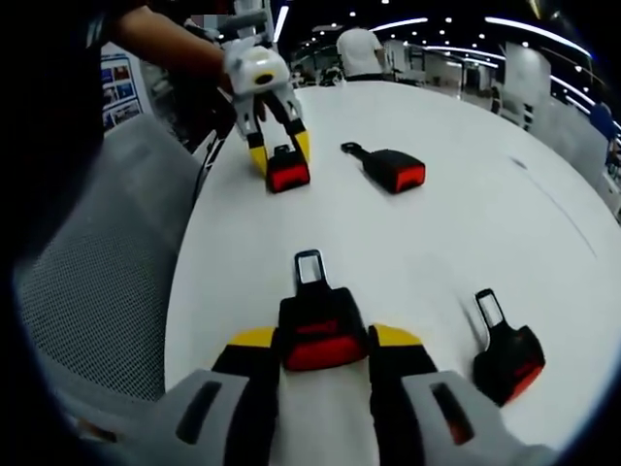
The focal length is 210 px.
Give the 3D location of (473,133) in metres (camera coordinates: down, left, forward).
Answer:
(-0.263, -0.388, 0.352)

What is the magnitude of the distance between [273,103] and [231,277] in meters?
0.25

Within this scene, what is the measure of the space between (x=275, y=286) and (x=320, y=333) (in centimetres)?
6.4

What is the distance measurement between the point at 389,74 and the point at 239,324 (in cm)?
620.5

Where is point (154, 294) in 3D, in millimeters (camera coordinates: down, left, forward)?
(59, 171, 159)

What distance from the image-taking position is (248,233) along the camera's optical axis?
0.20 m

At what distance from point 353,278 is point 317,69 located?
6.47 metres

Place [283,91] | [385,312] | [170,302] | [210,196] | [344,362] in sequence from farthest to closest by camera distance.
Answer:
1. [210,196]
2. [283,91]
3. [170,302]
4. [385,312]
5. [344,362]

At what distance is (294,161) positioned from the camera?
23.8 cm

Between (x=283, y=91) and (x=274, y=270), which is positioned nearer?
(x=274, y=270)

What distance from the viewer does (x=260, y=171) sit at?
0.30 metres

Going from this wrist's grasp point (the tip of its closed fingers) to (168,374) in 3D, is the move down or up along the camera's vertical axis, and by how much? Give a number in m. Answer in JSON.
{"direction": "down", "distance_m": 0.050}

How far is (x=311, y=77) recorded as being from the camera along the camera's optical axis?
411.3cm

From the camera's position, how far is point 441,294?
0.423ft

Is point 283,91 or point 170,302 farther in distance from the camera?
point 283,91

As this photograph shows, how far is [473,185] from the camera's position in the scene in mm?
210

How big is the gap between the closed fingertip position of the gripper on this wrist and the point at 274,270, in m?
0.07

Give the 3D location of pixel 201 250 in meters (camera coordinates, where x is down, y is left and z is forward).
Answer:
(0.013, 0.126, 0.197)

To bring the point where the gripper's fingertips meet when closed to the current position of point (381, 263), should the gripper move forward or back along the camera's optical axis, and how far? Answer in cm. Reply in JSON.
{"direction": "forward", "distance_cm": 3.2}

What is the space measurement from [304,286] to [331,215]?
8.8 centimetres

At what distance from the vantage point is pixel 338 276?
0.15 meters

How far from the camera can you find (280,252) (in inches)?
7.07

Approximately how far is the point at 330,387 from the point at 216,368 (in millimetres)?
73

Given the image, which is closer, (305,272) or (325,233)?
(305,272)

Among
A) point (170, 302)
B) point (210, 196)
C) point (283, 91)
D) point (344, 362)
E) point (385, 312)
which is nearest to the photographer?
point (344, 362)

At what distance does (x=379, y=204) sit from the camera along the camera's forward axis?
0.20 meters

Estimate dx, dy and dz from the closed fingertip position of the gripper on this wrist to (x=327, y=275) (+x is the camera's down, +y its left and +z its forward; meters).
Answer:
(-0.033, -0.003, 0.032)
